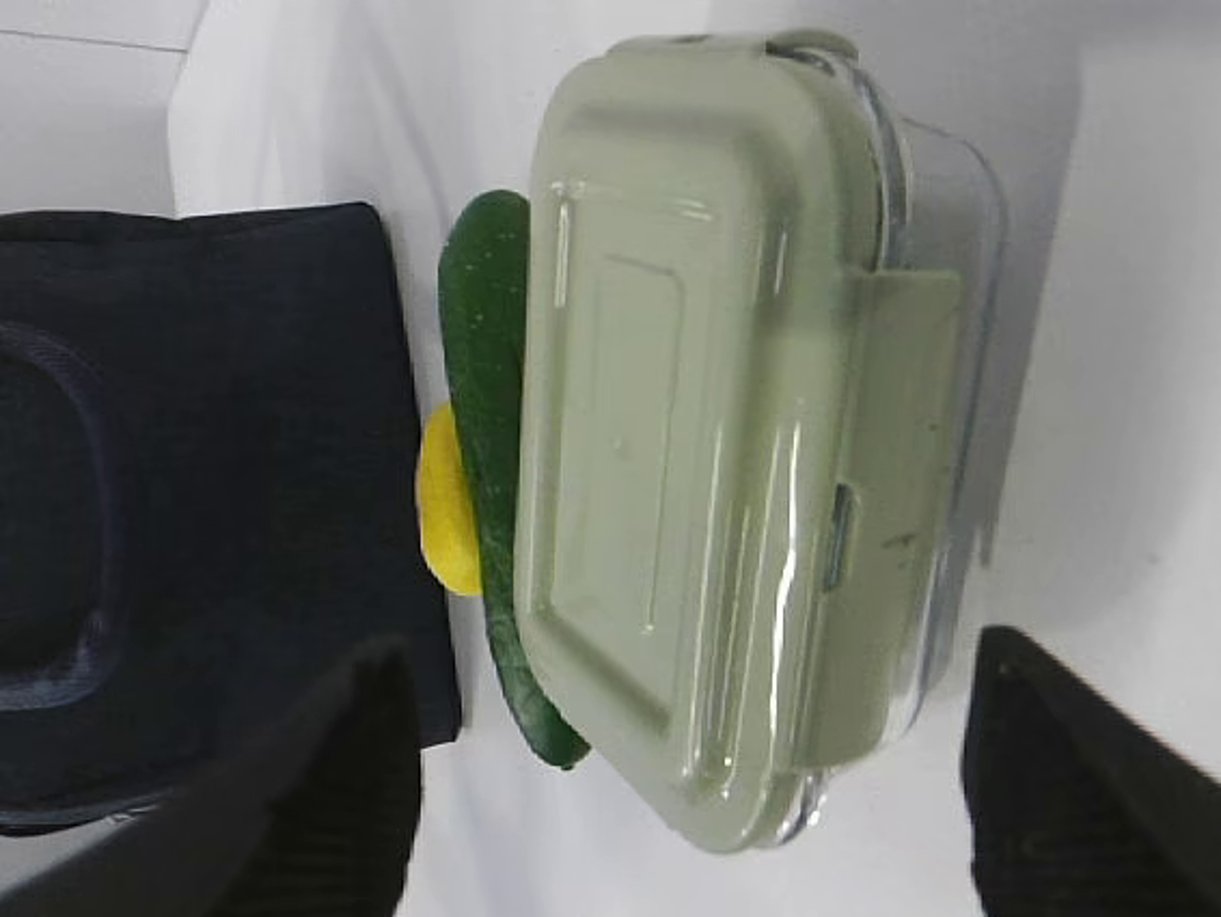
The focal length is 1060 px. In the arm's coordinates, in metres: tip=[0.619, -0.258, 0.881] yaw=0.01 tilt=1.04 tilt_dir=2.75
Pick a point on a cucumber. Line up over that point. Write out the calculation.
Cucumber: at (482, 279)
Where the gripper would land: (1198, 600)
Offset right in the image ≈ -0.202 m
Offset up in the image ≈ 0.068 m
Image right, in the arm's axes = (cos(yaw), sin(yaw)) = (cos(0.01), sin(0.01)) = (1.000, 0.010)
Image up, in the arm's axes = (-sin(yaw), cos(yaw)) = (-0.010, 1.000)
Move = offset right × image right + offset up × image up = -0.202 × (1.000, 0.010) + 0.068 × (-0.010, 1.000) = (-0.203, 0.066) m
Goal = tip + move = (0.619, -0.258) + (-0.203, 0.066) = (0.416, -0.192) m
Length of the move = √((-0.203)² + 0.066²) = 0.213 m
Lined up before the move (within 0.02 m)? 0.213 ≥ 0.02, so no
